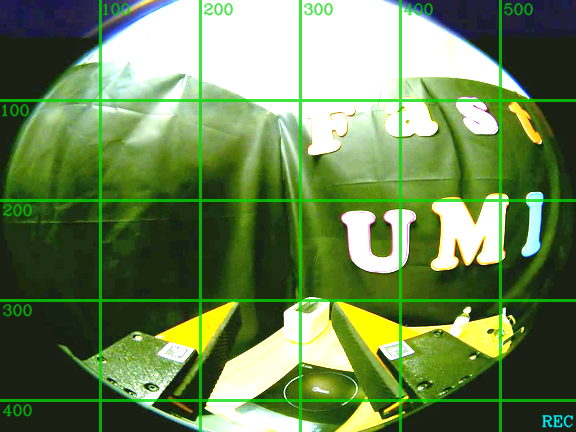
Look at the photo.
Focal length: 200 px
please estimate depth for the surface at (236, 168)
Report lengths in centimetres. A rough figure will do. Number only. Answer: 71
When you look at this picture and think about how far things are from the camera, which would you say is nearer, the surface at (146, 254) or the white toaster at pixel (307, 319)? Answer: surface at (146, 254)
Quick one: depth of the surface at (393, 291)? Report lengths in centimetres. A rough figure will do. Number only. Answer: 67
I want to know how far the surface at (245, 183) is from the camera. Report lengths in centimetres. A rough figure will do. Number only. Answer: 74
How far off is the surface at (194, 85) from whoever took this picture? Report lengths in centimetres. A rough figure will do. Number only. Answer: 51
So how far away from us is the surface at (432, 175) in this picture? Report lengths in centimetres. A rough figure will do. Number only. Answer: 57
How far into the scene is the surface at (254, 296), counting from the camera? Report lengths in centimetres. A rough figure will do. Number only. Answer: 70
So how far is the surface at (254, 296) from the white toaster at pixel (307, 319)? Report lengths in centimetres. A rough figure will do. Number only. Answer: 24
